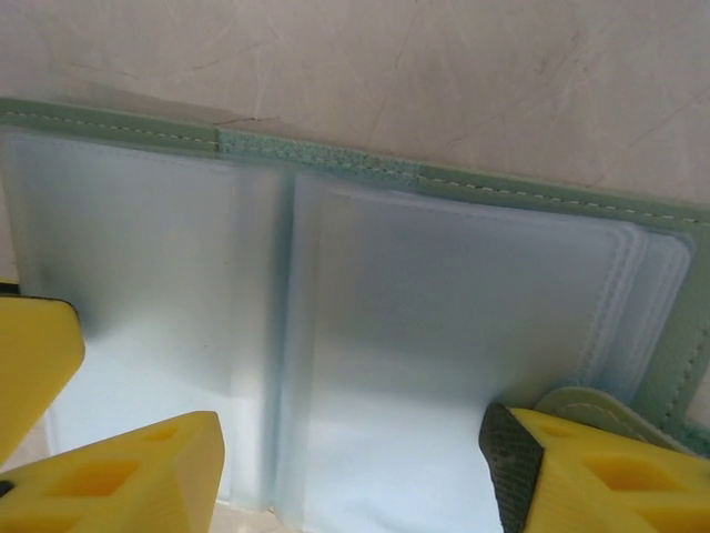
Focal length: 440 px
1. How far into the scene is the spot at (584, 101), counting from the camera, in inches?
2.9 inches
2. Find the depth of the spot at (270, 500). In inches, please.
4.9 inches
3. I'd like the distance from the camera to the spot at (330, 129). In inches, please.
3.4 inches
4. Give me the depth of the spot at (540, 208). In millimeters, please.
81 millimeters
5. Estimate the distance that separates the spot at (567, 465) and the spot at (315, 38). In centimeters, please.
8.5 centimeters
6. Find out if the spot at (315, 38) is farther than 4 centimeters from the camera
yes
